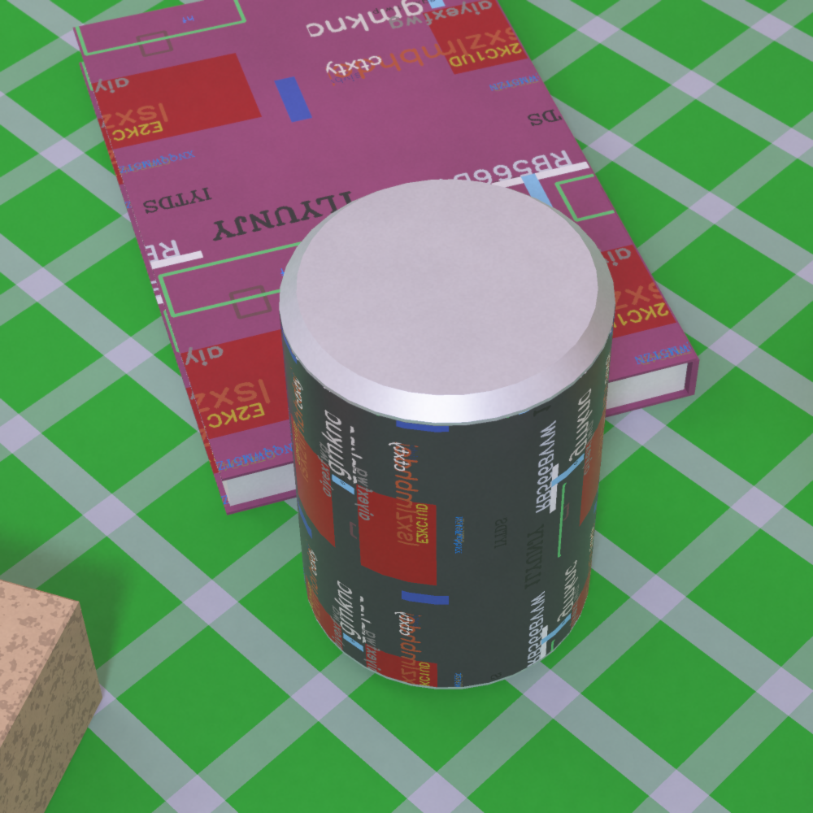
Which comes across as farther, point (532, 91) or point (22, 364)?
point (532, 91)

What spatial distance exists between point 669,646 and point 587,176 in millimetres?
159

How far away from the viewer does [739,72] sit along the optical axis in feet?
2.118

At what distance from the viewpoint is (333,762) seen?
0.480m

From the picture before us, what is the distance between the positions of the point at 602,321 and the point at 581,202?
164mm

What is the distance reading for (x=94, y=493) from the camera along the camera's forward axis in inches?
21.07

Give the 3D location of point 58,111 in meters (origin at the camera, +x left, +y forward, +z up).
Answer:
(0.113, 0.638, 0.095)

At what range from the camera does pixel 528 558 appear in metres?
0.455

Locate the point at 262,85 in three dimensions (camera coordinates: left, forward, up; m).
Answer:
(0.045, 0.621, 0.101)

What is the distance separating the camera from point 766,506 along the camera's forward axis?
0.529 metres

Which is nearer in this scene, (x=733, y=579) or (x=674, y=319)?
(x=733, y=579)

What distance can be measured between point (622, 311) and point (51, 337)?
165 mm

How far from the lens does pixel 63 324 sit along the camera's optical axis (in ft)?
1.891

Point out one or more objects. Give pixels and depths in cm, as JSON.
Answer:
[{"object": "can", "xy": [447, 427], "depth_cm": 41.2}]

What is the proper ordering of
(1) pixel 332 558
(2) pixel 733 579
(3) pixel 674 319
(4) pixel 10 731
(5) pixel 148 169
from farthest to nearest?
(5) pixel 148 169, (3) pixel 674 319, (2) pixel 733 579, (1) pixel 332 558, (4) pixel 10 731

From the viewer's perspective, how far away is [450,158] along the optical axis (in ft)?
1.961

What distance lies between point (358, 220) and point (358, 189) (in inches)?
5.75

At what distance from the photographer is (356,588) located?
46.8cm
